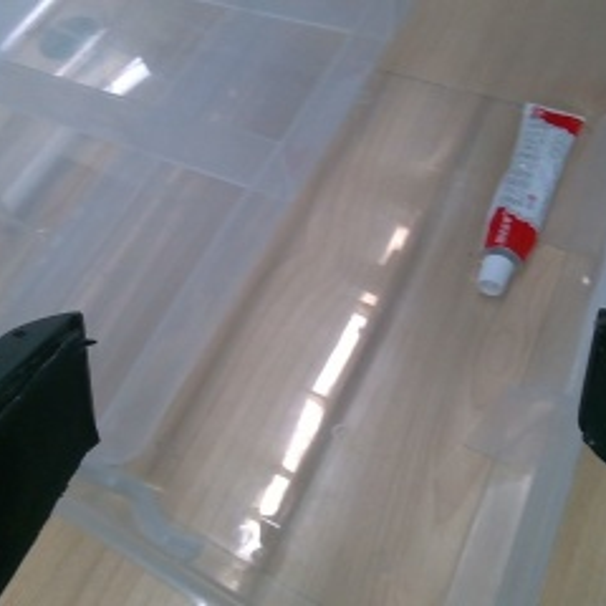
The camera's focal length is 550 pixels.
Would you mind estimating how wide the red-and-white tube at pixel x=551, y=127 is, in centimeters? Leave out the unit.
2.7

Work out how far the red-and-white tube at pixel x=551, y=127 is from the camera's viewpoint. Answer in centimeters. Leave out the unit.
31.4

